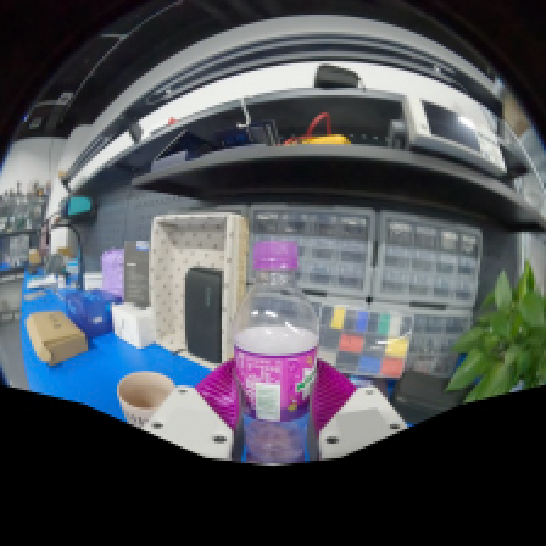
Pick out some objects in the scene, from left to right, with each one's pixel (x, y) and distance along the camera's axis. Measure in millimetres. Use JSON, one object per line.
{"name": "small white box", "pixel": [135, 325], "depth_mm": 459}
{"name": "dark gray box", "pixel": [135, 252], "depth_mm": 544}
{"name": "beige paper cup", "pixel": [140, 393], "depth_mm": 243}
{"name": "black power bank", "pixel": [203, 288], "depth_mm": 426}
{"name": "beige fabric storage box", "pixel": [218, 240], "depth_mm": 493}
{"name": "clear plastic organizer", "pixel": [335, 244], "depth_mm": 418}
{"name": "clear plastic organizer", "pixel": [357, 337], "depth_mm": 369}
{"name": "clear plastic organizer", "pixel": [420, 259], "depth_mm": 358}
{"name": "clear plastic organizer", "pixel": [435, 332], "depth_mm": 356}

